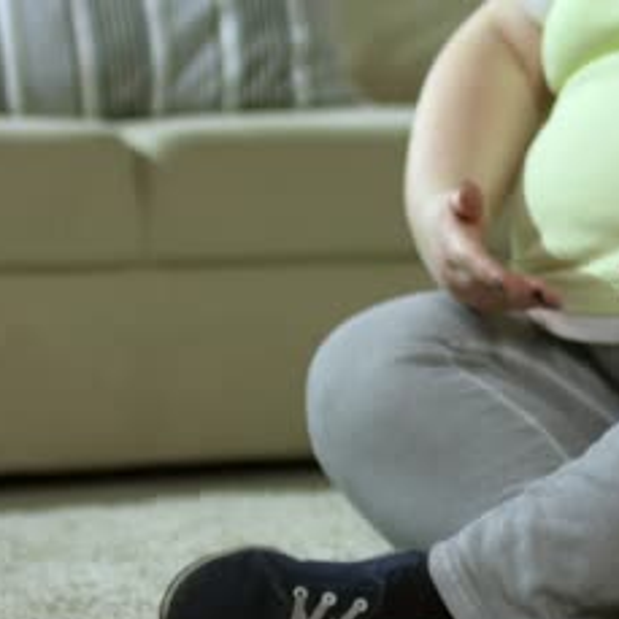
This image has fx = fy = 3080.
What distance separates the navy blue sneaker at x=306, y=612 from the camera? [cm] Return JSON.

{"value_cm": 247.1}

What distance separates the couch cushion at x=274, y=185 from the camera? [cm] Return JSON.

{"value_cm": 410.2}

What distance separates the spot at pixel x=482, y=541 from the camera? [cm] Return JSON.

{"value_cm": 247.0}

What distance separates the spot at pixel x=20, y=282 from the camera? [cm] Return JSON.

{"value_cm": 402.1}

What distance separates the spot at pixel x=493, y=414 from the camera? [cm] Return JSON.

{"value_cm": 273.1}

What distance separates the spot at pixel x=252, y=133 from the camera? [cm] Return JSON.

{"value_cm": 412.0}

